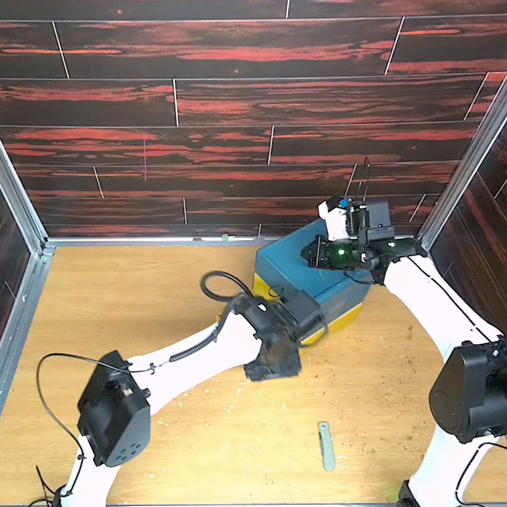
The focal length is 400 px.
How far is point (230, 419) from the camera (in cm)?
89.6
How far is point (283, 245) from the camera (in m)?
0.920
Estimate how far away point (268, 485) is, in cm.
80.8
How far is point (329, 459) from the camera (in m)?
0.835
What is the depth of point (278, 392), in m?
0.930
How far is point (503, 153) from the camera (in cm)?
93.5
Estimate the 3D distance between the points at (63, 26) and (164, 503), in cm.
95.5
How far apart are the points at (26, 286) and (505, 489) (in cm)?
125.7
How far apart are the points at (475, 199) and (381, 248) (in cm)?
59.7
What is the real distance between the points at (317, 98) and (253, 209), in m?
0.360
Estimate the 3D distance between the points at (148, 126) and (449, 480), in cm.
89.9
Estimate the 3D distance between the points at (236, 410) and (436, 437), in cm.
42.5
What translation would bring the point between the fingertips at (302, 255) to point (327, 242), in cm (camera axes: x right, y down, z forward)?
2.8, -2.0, -10.1
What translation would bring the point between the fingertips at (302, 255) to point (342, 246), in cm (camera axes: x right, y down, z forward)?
4.8, -1.0, -12.9
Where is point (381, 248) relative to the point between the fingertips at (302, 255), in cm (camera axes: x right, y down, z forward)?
7.2, 0.4, -25.1
